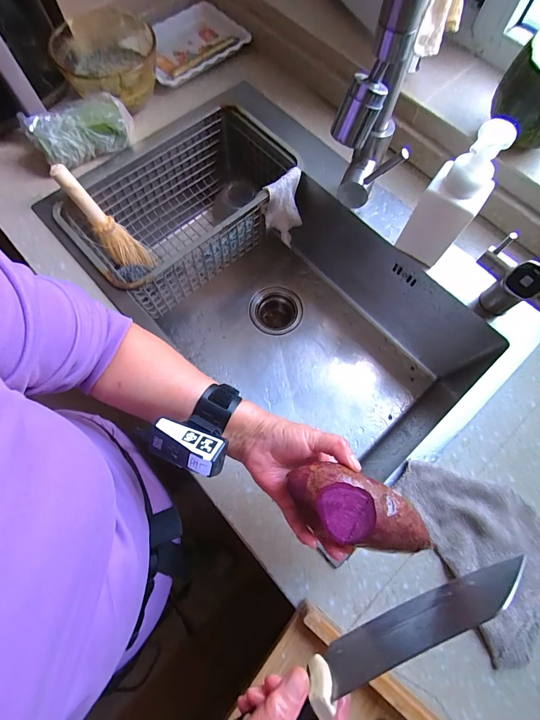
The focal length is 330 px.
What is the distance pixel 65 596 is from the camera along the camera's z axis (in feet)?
0.649

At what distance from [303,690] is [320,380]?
475 mm

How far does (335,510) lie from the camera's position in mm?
276

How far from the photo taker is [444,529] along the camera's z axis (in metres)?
0.379

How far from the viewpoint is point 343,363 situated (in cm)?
65.3

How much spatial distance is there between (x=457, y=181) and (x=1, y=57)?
643 mm

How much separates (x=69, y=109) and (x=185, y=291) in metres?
0.320

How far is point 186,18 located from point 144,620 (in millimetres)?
999

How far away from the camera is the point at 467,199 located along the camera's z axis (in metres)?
0.396

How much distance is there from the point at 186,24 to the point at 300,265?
525 millimetres

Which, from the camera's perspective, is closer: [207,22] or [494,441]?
[494,441]

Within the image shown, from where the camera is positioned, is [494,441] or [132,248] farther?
[132,248]

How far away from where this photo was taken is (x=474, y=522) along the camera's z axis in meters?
0.379

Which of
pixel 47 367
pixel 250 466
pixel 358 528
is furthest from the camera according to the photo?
pixel 250 466

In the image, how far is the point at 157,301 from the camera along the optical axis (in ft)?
1.803

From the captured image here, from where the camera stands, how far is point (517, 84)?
15.78 inches

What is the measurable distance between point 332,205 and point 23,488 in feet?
1.894

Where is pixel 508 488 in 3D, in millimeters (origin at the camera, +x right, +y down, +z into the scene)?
(286, 154, 395)

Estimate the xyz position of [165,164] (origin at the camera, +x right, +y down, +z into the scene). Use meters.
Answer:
(-0.193, -0.360, 0.608)

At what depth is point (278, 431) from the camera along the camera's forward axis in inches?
12.32

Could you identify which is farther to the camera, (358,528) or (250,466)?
(250,466)

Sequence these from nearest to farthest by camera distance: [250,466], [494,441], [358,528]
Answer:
[358,528], [250,466], [494,441]

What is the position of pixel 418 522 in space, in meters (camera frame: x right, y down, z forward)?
(0.126, 0.138, 0.280)
